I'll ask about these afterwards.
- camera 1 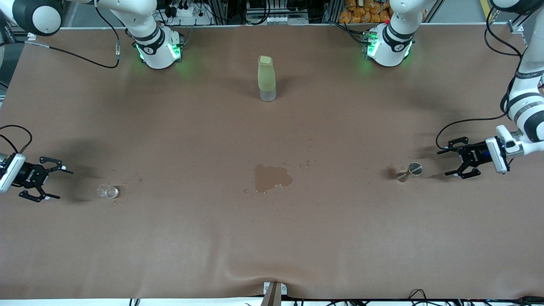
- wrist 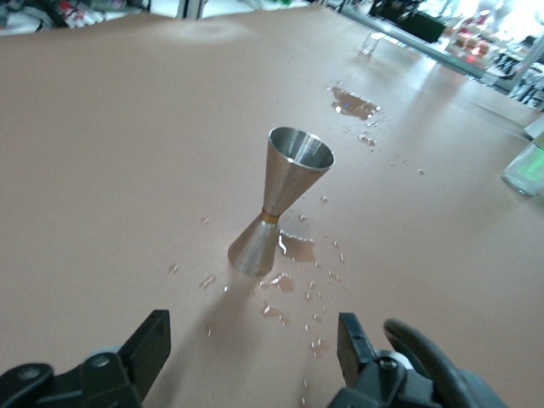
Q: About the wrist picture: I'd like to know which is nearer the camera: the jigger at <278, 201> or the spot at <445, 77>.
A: Of the jigger at <278, 201> and the spot at <445, 77>, the camera is closer to the jigger at <278, 201>.
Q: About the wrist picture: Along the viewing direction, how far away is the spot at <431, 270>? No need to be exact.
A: The distance from the camera to the spot at <431, 270> is 37 cm.
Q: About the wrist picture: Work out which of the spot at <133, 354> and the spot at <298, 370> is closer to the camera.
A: The nearer to the camera, of the spot at <133, 354> and the spot at <298, 370>, is the spot at <133, 354>.
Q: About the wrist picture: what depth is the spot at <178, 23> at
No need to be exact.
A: The camera sees the spot at <178, 23> at a depth of 69 cm.
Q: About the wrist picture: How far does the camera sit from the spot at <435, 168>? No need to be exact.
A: Looking through the camera, the spot at <435, 168> is about 59 cm away.
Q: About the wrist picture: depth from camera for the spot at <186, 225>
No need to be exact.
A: The spot at <186, 225> sits 29 cm from the camera.
